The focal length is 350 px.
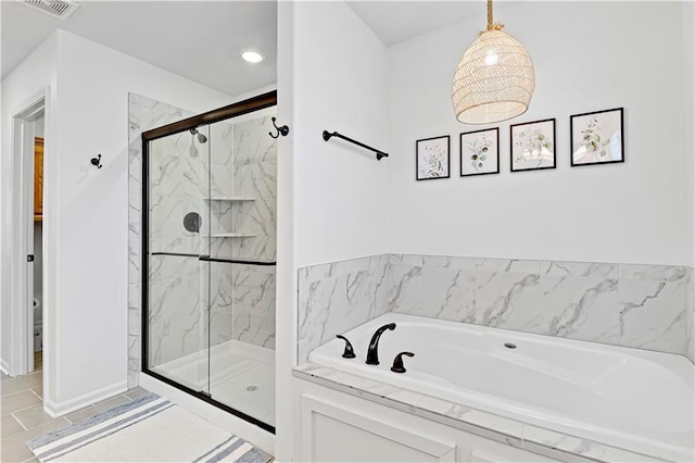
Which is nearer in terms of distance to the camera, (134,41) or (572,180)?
(572,180)

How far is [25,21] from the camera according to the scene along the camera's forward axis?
2.26m

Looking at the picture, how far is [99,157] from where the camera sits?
2525 millimetres

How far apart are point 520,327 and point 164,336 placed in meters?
2.66

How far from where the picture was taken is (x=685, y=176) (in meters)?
1.73

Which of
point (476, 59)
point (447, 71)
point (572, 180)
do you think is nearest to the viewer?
point (476, 59)

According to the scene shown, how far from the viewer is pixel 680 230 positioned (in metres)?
1.77

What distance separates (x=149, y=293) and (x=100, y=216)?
71cm

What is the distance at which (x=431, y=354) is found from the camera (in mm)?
2248

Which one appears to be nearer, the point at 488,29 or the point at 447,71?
the point at 488,29

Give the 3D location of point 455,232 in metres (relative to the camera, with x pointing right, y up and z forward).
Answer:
(0.75, 0.00, 2.41)

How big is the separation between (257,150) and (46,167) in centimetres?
143

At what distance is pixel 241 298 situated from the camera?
270cm

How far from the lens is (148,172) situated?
2854 millimetres

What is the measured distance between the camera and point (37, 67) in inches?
102

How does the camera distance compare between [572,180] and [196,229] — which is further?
[196,229]

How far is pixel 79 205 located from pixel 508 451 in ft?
9.45

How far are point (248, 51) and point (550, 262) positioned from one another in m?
2.62

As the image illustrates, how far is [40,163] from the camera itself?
362 centimetres

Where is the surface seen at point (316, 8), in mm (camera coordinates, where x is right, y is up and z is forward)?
(-172, 1237, 1934)

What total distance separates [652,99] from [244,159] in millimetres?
2460

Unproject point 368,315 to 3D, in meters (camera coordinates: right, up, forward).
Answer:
(0.15, -0.58, 2.41)

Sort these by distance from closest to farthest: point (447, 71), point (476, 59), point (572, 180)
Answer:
point (476, 59) → point (572, 180) → point (447, 71)
